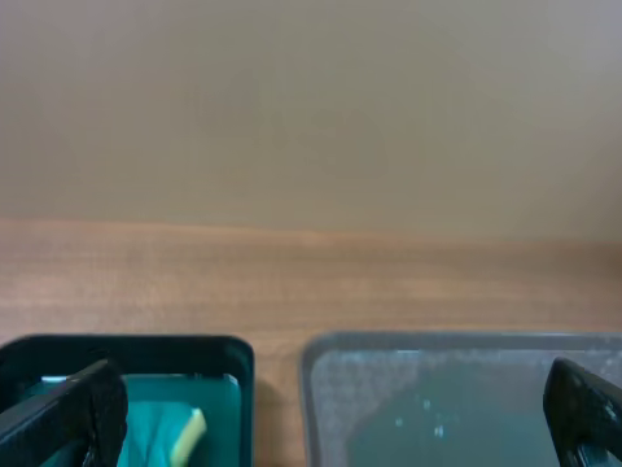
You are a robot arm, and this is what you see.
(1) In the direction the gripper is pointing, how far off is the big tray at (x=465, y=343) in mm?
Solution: about 265 mm
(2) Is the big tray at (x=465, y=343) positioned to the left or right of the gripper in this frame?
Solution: right
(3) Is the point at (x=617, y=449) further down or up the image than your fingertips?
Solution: down
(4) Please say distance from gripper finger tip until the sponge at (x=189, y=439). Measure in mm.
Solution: about 218 mm
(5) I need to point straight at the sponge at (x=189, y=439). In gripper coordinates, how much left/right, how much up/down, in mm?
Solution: 94 mm left / 163 mm down
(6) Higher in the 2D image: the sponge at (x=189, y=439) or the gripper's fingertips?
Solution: the gripper's fingertips
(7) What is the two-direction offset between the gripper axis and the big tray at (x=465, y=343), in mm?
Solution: 130 mm right / 215 mm down
